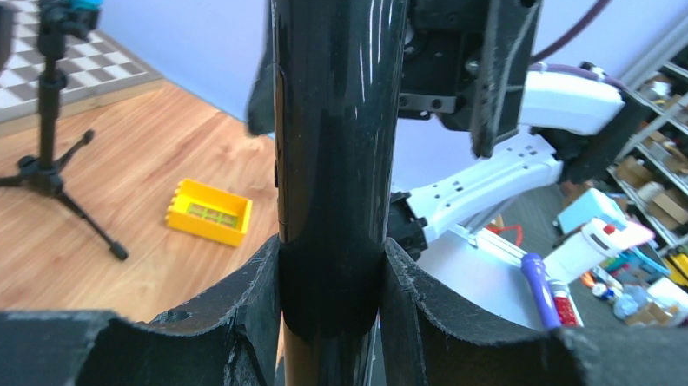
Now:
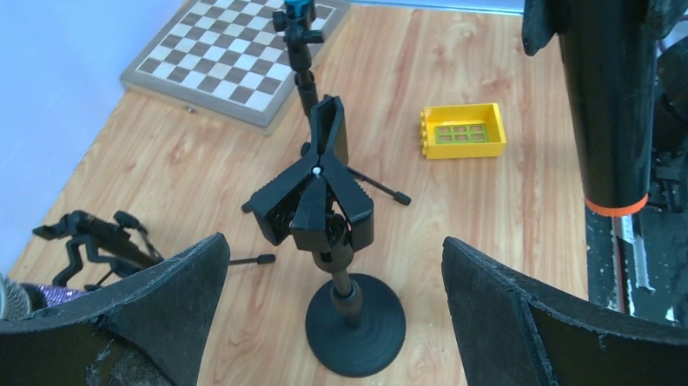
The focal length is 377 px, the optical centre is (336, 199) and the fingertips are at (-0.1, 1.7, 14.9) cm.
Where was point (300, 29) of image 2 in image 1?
[63, 15]
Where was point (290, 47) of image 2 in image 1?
[43, 27]
